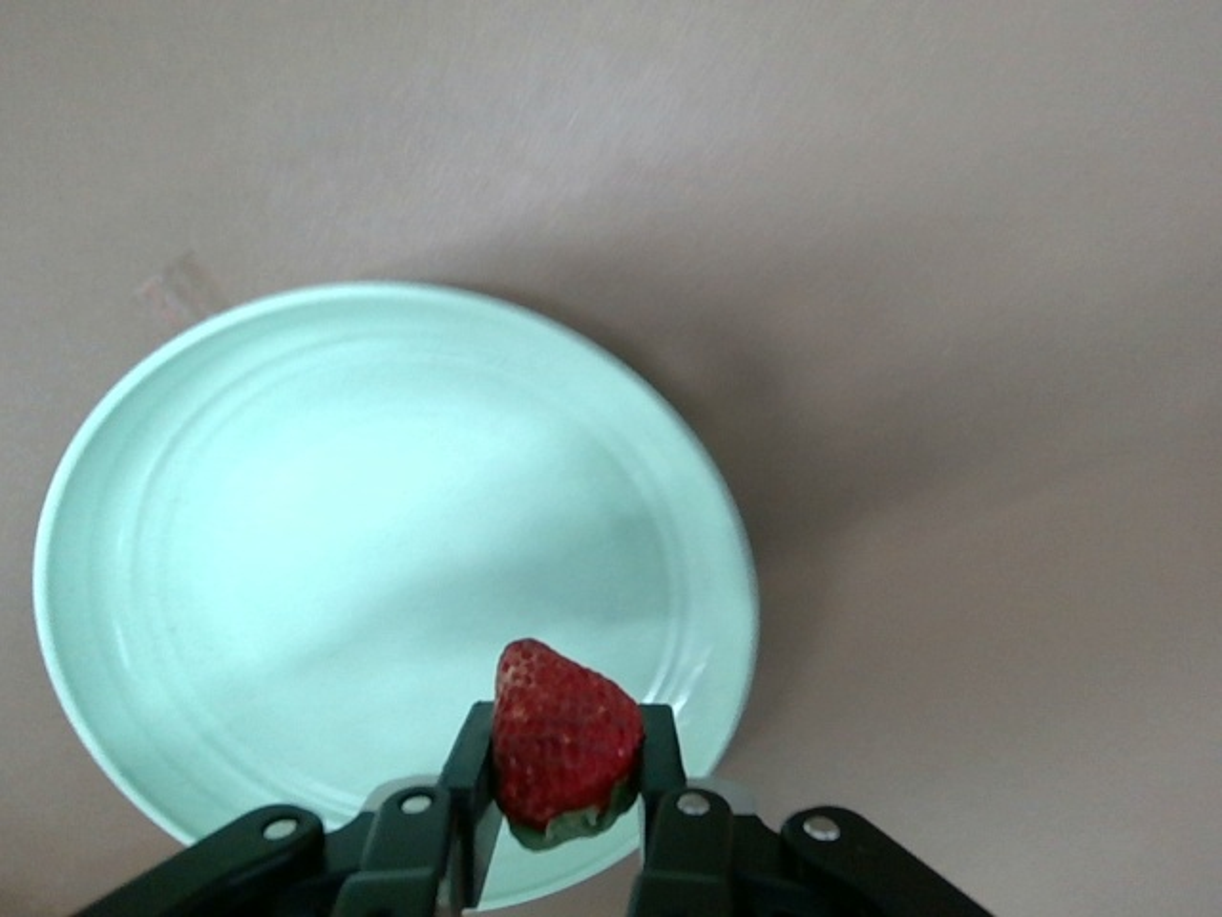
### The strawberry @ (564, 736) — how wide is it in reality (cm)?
2.8 centimeters

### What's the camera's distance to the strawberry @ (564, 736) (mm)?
133 millimeters

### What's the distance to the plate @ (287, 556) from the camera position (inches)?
8.7 inches

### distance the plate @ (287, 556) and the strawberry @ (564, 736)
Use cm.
12.7 centimeters

